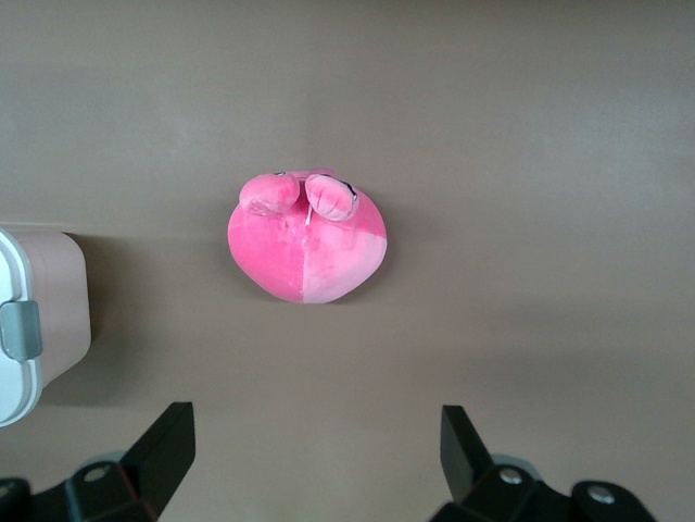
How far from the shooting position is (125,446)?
2.082 ft

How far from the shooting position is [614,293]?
57.1cm

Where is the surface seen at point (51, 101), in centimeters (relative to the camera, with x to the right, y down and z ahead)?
(-40.4, -21.8, 56.3)

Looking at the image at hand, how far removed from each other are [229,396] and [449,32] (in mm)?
582

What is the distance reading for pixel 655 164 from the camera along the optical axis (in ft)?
1.786

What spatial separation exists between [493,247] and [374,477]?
1.252 ft

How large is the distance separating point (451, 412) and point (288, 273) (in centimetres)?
32.1

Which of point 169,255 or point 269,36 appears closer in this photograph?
point 269,36

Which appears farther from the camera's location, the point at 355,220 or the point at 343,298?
the point at 343,298

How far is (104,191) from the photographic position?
578mm

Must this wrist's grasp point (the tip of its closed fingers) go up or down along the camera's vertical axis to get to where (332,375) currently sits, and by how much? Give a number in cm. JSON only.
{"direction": "down", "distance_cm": 10.3}

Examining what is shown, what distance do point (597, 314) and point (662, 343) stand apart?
101 mm

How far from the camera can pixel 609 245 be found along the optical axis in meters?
0.562

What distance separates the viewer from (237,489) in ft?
2.092

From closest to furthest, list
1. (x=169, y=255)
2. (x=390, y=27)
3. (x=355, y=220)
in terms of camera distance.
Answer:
(x=355, y=220) < (x=390, y=27) < (x=169, y=255)

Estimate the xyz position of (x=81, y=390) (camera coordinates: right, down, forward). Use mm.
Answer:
(-402, 192, 624)

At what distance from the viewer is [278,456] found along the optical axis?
0.627 meters

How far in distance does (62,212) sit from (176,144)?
19.2cm

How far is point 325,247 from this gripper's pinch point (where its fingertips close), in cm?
29.0

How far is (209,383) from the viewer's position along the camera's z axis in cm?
61.4

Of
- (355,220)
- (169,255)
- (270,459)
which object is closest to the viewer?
(355,220)

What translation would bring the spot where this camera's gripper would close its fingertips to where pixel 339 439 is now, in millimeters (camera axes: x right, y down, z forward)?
(-5, 202, 455)

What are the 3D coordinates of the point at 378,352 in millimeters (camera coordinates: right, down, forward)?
(40, 128, 597)

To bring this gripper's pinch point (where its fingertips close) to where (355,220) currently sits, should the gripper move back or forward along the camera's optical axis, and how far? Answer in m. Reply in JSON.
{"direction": "forward", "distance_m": 0.292}

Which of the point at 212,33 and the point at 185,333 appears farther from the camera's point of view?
the point at 185,333

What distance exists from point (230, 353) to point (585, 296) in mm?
504

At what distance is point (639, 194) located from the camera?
551mm
